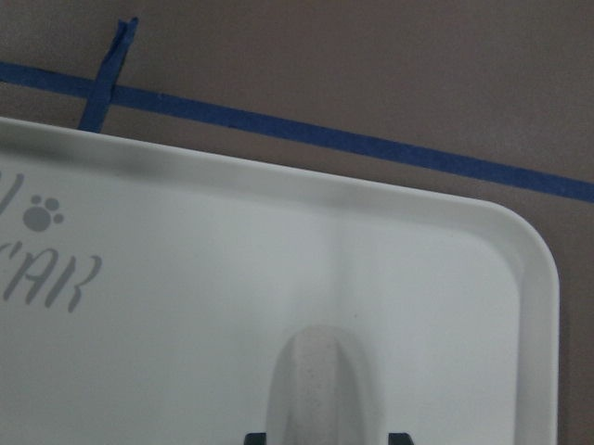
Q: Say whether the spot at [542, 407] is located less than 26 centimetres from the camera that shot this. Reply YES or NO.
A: YES.
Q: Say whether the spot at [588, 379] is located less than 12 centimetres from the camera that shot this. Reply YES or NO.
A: NO.
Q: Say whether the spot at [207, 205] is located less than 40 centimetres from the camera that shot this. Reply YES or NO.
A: YES.
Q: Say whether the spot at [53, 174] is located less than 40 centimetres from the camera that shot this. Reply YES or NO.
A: YES.
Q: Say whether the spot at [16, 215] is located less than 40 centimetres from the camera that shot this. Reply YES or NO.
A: YES.
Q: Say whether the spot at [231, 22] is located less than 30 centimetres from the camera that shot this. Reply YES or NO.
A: YES.
